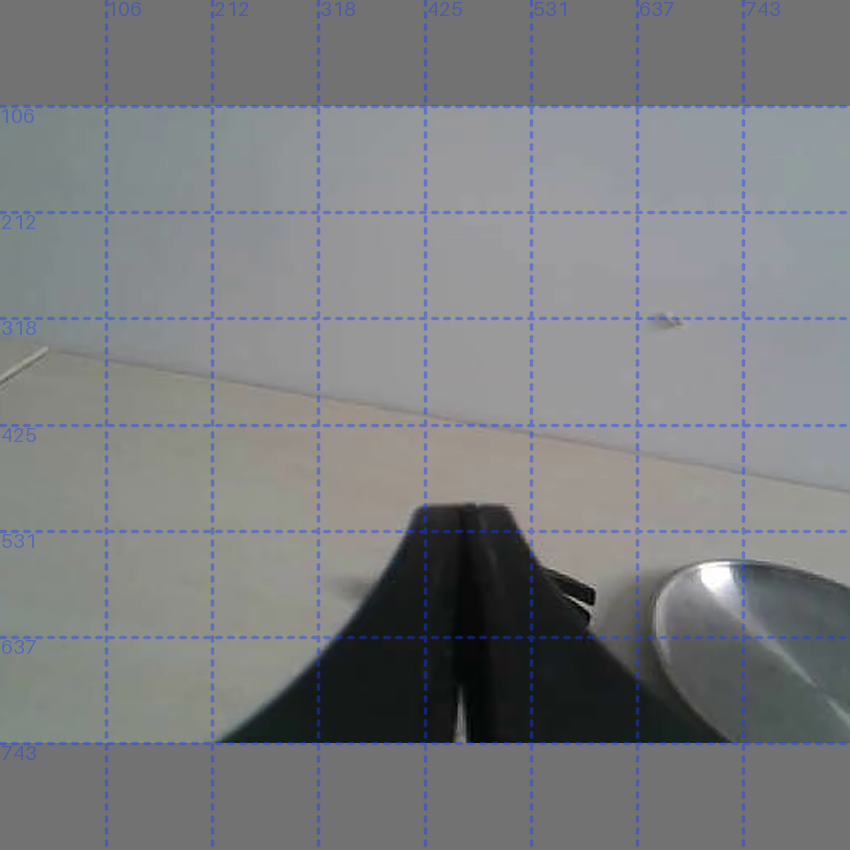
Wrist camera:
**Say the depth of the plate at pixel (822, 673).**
roughly 47.9 cm

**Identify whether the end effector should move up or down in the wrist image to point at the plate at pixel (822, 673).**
down

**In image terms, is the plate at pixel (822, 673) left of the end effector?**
no

